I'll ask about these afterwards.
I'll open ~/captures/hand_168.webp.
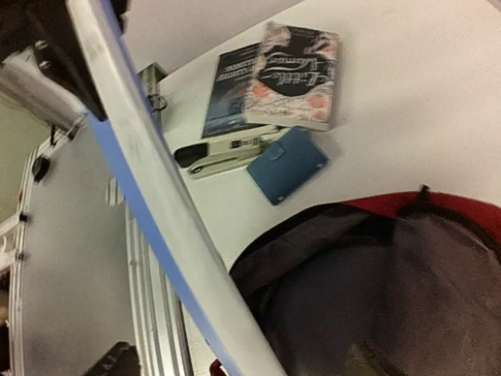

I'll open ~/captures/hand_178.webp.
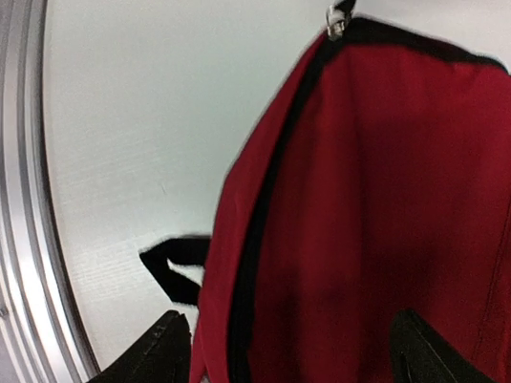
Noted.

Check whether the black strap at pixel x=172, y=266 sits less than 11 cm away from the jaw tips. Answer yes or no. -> No.
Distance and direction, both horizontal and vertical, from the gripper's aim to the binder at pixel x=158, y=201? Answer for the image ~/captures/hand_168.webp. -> The move is 3.8 cm left and 2.6 cm up.
